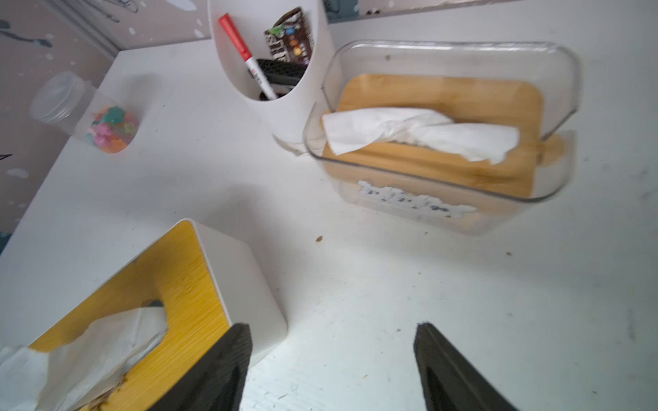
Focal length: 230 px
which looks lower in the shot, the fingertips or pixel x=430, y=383 Pixel x=430, y=383 is lower in the shot.
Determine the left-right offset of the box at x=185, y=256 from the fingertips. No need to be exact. Measured left/right from the fingertips, the box at x=185, y=256 sits 13 cm left.
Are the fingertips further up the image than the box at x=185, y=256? No.
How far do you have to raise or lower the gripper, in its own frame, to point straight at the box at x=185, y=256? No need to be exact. The gripper's vertical error to the box at x=185, y=256, expressed in its own frame, is 4 cm down.
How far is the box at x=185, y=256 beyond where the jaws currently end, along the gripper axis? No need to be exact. Moving straight along its axis, the tool tip reaches the level of the box at x=185, y=256 after 10 cm.
